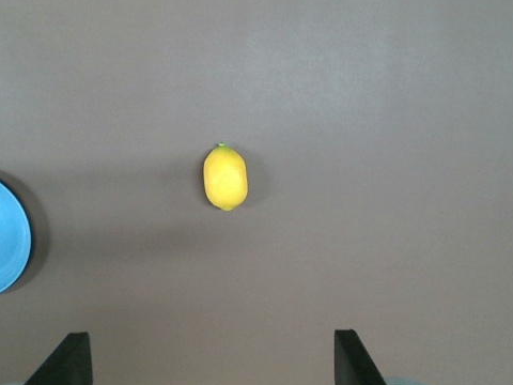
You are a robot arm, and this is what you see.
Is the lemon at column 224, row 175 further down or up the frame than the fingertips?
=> up
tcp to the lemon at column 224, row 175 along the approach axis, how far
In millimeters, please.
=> roughly 386 millimeters
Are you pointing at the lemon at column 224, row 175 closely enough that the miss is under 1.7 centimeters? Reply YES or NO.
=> NO
